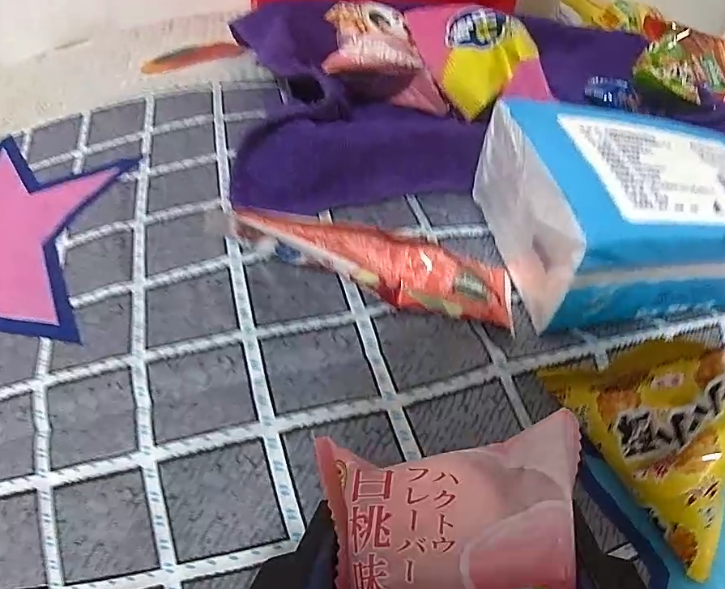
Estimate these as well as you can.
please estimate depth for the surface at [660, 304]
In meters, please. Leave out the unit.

0.189

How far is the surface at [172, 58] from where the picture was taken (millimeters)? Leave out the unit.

344

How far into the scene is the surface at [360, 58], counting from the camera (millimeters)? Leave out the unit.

252

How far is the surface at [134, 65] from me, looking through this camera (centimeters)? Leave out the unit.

34.0

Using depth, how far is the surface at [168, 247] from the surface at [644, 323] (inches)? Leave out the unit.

8.3

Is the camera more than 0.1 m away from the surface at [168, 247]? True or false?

True.

